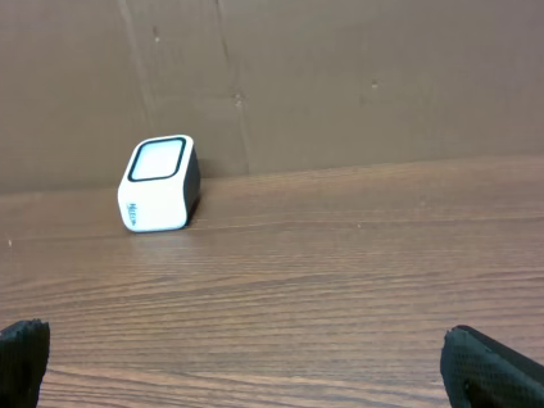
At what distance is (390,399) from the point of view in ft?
0.929

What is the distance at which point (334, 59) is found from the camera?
0.562 m

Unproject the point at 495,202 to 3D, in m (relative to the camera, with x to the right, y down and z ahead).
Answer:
(0.248, -0.002, 0.477)

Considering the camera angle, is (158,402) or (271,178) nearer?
(158,402)

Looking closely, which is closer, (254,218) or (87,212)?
(254,218)

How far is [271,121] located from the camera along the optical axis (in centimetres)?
61.6

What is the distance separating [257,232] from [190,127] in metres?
0.239

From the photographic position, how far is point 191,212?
0.570m

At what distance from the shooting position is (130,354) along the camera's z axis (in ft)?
1.142

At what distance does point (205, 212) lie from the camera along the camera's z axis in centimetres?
56.4

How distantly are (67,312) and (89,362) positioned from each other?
86mm

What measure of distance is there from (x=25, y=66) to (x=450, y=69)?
0.640 meters

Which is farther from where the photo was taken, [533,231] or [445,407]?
[533,231]

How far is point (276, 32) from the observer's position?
1.822 feet

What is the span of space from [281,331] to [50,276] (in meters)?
0.297

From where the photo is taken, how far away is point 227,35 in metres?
0.567

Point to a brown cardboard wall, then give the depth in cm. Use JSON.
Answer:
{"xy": [352, 51], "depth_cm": 55.3}

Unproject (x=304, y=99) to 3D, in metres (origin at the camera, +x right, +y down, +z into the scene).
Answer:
(0.046, -0.149, 0.593)
